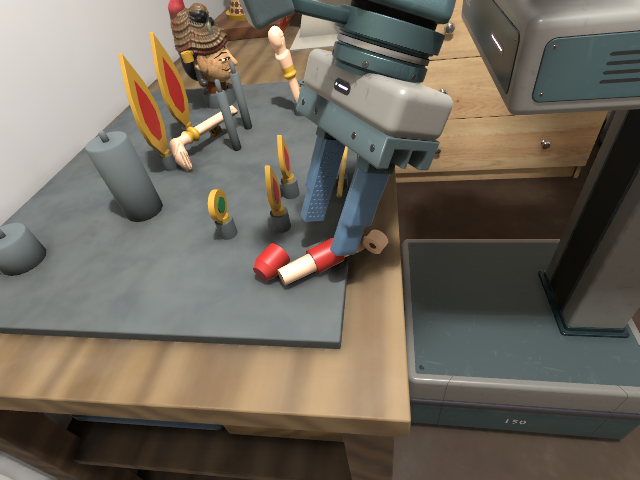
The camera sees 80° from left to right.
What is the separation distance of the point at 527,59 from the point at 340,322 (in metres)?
0.286

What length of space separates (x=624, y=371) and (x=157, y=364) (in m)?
0.874

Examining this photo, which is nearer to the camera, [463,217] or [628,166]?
[628,166]

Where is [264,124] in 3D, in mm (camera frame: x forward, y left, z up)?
(564, 83, 172)

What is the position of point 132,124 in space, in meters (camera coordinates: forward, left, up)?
(0.621, 0.307, 0.189)

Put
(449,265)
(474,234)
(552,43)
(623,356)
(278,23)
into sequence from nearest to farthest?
1. (552,43)
2. (623,356)
3. (278,23)
4. (449,265)
5. (474,234)

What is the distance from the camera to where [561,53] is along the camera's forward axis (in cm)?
33.0

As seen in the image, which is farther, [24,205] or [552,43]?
[24,205]

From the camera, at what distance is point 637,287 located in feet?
2.324

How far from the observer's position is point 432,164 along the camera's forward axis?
1588 mm

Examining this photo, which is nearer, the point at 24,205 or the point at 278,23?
the point at 24,205

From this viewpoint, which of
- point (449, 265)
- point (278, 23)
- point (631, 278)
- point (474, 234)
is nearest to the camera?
point (631, 278)

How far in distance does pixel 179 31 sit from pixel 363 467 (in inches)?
23.70

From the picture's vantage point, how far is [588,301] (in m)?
0.752

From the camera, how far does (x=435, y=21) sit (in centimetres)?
21.7

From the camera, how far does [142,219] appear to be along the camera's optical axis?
42.2cm

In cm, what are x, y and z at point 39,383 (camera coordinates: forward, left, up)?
(30.4, 22.5, -11.5)

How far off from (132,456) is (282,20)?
0.944m

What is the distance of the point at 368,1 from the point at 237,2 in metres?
0.906

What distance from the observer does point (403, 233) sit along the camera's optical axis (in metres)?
1.468

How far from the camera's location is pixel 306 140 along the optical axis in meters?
0.513

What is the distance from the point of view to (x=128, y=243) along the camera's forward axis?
15.73 inches

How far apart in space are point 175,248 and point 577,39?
1.350 feet
